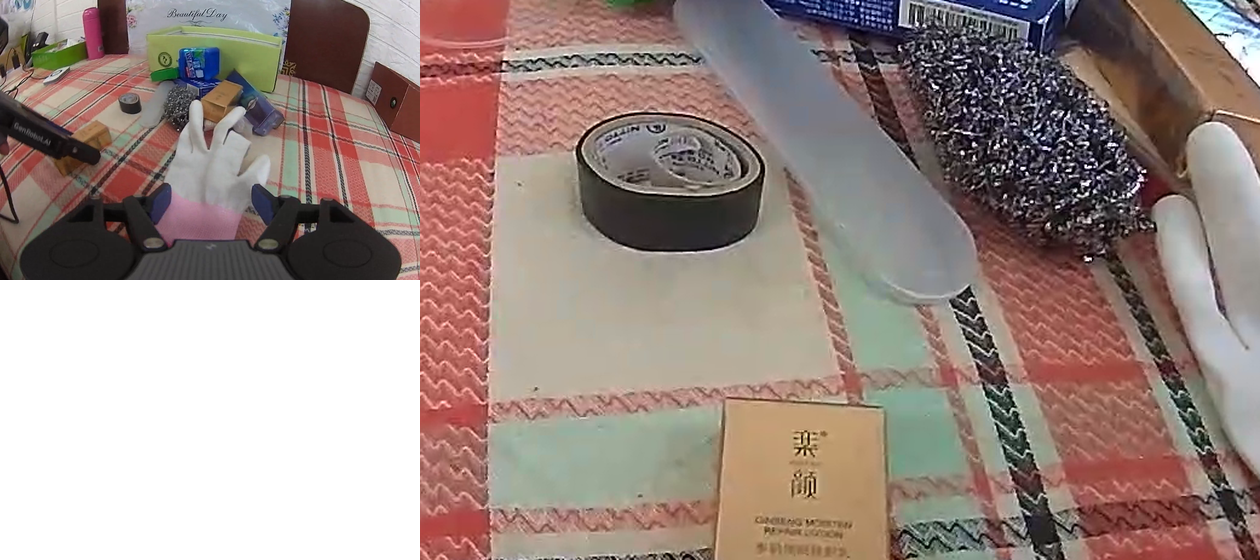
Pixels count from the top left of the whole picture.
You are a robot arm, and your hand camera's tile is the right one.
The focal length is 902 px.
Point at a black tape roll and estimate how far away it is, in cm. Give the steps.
Position in the image: (672, 182)
Endpoints: (578, 183), (762, 183)
Span in pixels = 762 - 578 = 184 px
Physical span ≈ 4.5 cm
Depth = focal length · physical span / span in pixels = 902 · 4.5 / 184 = 22.1 cm
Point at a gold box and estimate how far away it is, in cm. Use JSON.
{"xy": [1180, 67], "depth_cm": 22.0}
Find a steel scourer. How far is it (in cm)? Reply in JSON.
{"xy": [1023, 133], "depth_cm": 21.9}
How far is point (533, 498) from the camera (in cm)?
17.2
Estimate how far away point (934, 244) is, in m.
0.226
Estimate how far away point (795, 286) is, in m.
0.214
